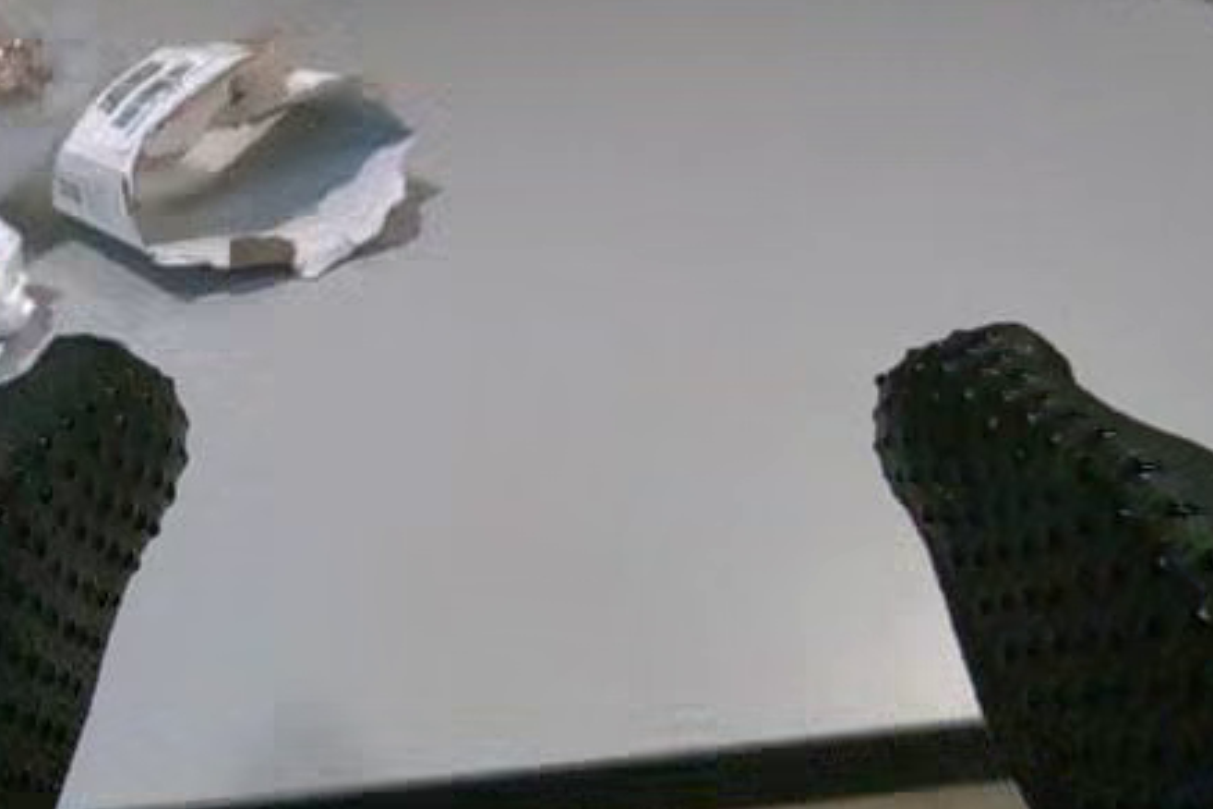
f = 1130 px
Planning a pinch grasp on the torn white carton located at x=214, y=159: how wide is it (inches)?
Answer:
2.4 inches.
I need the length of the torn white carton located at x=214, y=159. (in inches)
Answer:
3.8 inches.
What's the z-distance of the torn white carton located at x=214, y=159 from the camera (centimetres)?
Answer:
31.5 centimetres.
